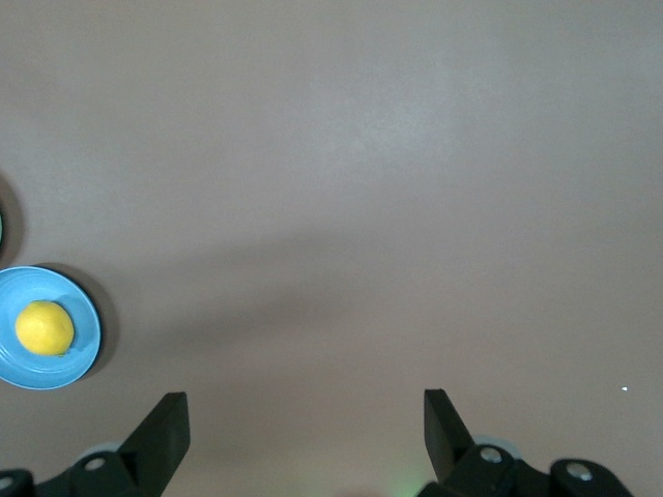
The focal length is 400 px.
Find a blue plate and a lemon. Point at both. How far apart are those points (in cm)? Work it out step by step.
Blue plate: at (26, 284), depth ≈ 60.2 cm
Lemon: at (45, 328), depth ≈ 56.5 cm
Difference across the image ≈ 8.2 cm
Depth difference = 60.2 - 56.5 = 3.7 cm
Distance = √(difference across the image² + depth difference²) = √(8.2² + 3.7²) = 9.0 cm
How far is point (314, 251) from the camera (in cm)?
60.7
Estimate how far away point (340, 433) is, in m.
0.662
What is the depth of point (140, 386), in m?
0.645
